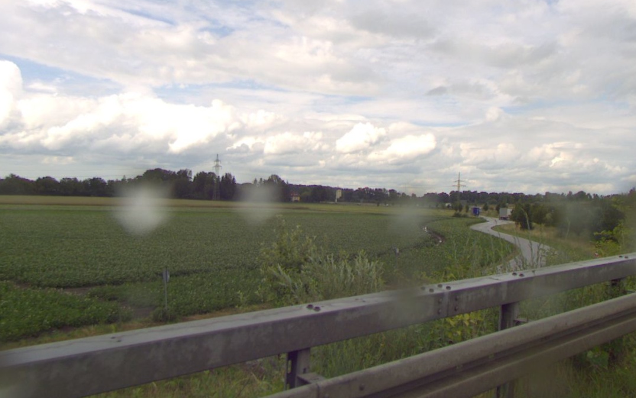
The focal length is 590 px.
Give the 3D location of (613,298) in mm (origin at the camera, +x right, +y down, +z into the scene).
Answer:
(4950, 1605, 10190)

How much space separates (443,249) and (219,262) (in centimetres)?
2798

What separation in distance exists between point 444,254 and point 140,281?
31.5 m

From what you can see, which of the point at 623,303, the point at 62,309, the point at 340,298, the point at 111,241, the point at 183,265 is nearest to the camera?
the point at 623,303

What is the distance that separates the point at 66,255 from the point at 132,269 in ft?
40.8

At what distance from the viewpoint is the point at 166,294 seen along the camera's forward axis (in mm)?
32635

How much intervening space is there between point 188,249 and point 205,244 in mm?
5991

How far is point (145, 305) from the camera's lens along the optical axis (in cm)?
3116

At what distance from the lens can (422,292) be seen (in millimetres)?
14058

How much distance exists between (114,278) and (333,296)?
15.0 metres

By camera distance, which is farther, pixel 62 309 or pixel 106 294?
pixel 106 294

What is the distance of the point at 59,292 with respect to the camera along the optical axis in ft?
100

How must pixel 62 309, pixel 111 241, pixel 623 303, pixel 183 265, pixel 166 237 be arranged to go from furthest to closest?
pixel 166 237 > pixel 111 241 > pixel 183 265 > pixel 62 309 > pixel 623 303

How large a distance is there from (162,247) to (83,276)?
69.0 ft

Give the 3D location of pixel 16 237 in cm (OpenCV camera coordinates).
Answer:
(-3534, 429, 6687)

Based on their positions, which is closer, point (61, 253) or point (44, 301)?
point (44, 301)

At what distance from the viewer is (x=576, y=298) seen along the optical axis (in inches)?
333

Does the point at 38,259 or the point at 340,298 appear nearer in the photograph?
the point at 340,298

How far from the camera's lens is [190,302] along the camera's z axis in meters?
31.0

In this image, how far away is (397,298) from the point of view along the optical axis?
3625 cm

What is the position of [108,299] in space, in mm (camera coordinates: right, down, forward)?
(-10758, 4974, 29576)

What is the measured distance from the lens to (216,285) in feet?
120

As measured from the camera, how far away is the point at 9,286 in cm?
3415
